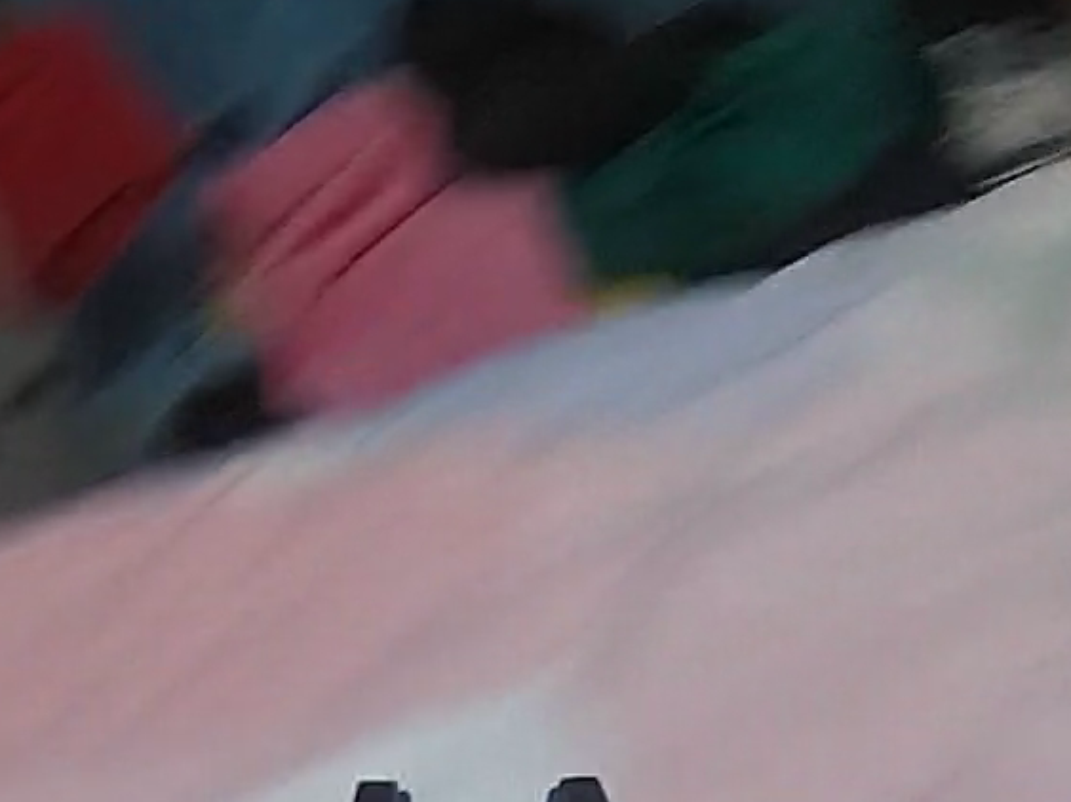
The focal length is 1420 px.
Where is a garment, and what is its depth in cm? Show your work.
Position in the image: (373, 272)
Edge pixels: (225, 303), (526, 181)
Apparent span = sqrt((526 - 225)**2 + (303 - 181)**2) = 325 px
True span ~ 33.3 cm
Distance from the camera = focal length * true span / apparent span = 1420 * 33.3 / 325 = 145.5 cm
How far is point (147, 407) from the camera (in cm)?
144.5
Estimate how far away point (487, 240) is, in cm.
136.6
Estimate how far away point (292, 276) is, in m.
1.425
